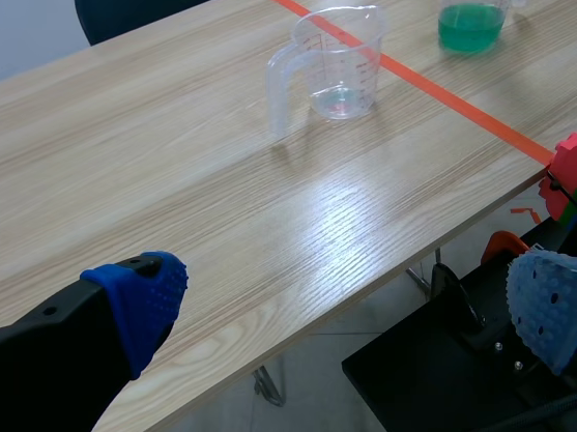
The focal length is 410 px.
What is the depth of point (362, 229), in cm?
35.6
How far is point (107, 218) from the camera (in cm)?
39.7
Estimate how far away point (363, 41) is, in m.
0.427
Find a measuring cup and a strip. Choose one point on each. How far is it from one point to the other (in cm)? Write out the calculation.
Measuring cup: at (340, 38), depth ≈ 43.5 cm
Strip: at (441, 94), depth ≈ 45.5 cm
Offset across the image ≈ 12.7 cm
Depth offset = 45.5 − 43.5 = 2.0 cm
Total distance = √(offset across the image² + depth offset²) = √(12.7² + 2.0²) = 12.9 cm
